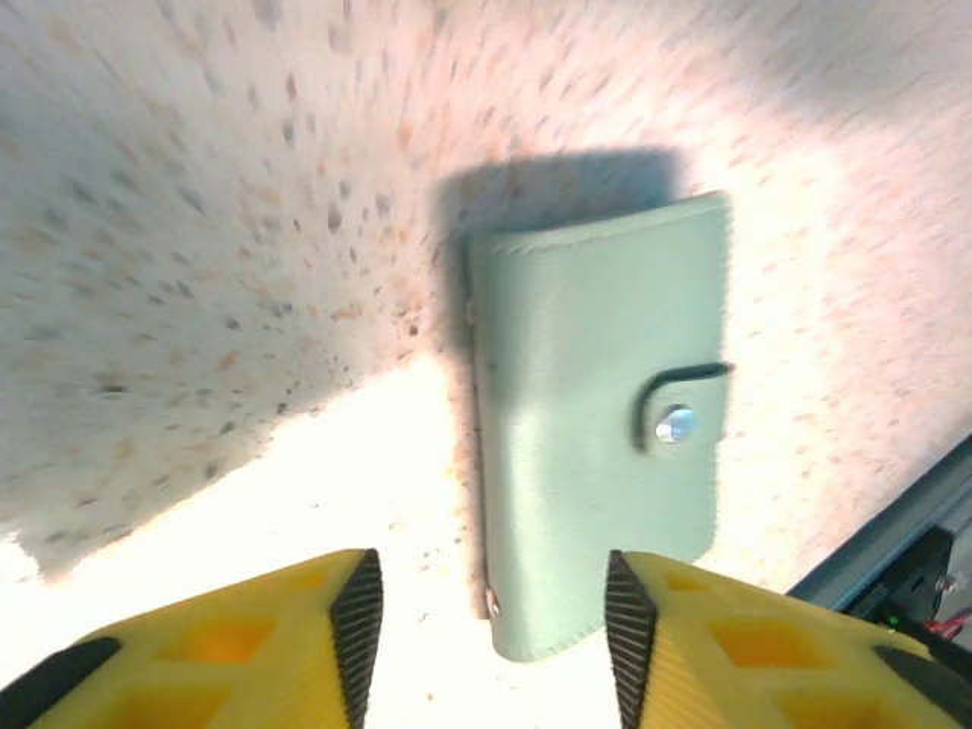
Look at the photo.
Operator: left/right distance from the fingertips to the card holder at (600, 441)
Robot: From here, 24 mm to the right.
Operator: how far is the card holder at (600, 441) in front of gripper along the direction its pointing
Robot: The card holder at (600, 441) is 46 mm ahead.
